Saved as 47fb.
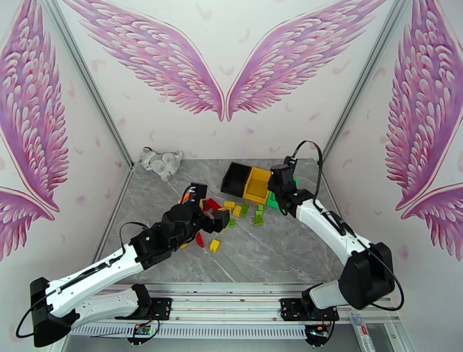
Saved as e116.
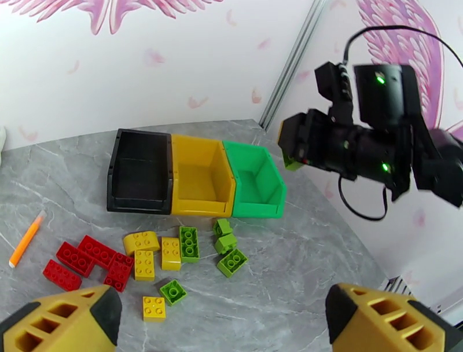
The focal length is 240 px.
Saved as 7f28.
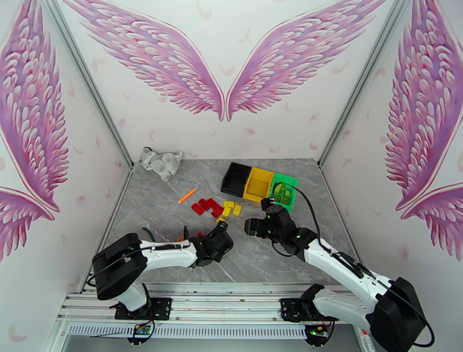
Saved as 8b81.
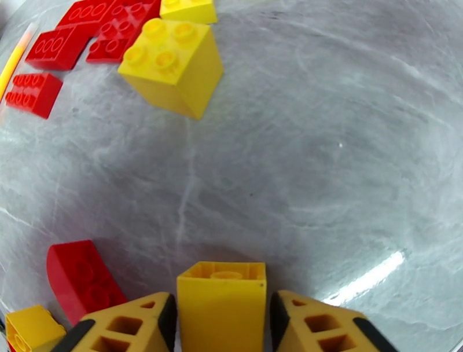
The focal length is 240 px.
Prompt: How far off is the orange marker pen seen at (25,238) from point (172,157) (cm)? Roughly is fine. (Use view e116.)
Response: Approximately 33 centimeters.

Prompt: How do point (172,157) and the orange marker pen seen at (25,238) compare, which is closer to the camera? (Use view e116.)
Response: The orange marker pen seen at (25,238) is nearer the lens.

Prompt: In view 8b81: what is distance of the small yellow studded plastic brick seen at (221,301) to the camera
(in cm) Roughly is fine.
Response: Maybe 8 centimeters.

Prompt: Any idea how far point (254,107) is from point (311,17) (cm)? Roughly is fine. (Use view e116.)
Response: I get 39 centimeters.

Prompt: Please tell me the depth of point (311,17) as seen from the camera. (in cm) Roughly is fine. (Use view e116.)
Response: About 61 centimeters from the camera.

